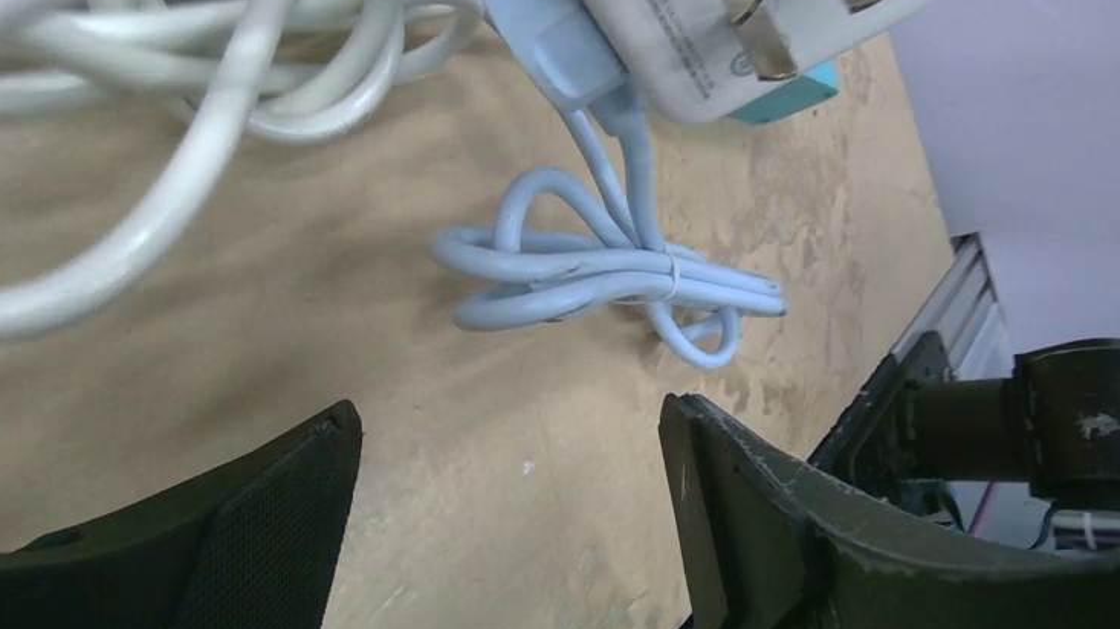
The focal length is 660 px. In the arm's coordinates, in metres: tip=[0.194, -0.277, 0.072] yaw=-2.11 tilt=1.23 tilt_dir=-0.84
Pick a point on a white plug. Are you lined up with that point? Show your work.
White plug: pixel (729, 6)
Going straight down, the gripper lands at: (390, 424)
Error right in the picture ≈ -0.010 m, after correcting for the viewing angle (in raw pixels, the point is right of the landing spot)
Error up in the picture ≈ 0.061 m
Picture right, in the arm's axes = (cos(yaw), sin(yaw)) = (cos(-2.11), sin(-2.11)) = (-0.513, -0.858)
Picture up, in the arm's axes = (-sin(yaw), cos(yaw)) = (0.858, -0.513)
Move = error right × picture right + error up × picture up = -0.010 × (-0.513, -0.858) + 0.061 × (0.858, -0.513) = (0.057, -0.023) m
New position = tip + move = (0.194, -0.277) + (0.057, -0.023) = (0.251, -0.300) m
Distance to move = √(0.057² + (-0.023)²) = 0.061 m
Lined up (within 0.02 m)? 0.061 ≥ 0.02, so no
